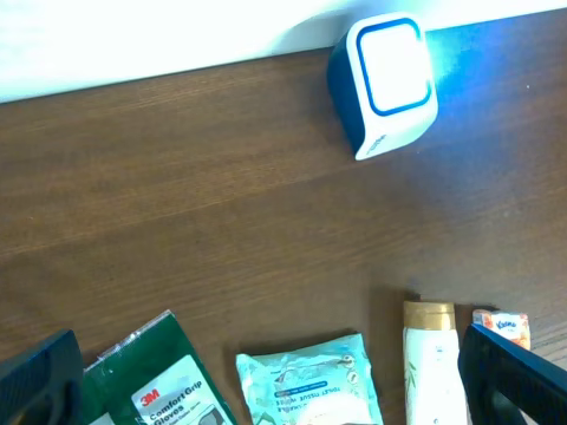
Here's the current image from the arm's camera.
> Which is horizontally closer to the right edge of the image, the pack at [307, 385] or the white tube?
the white tube
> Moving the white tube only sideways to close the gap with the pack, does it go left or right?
left
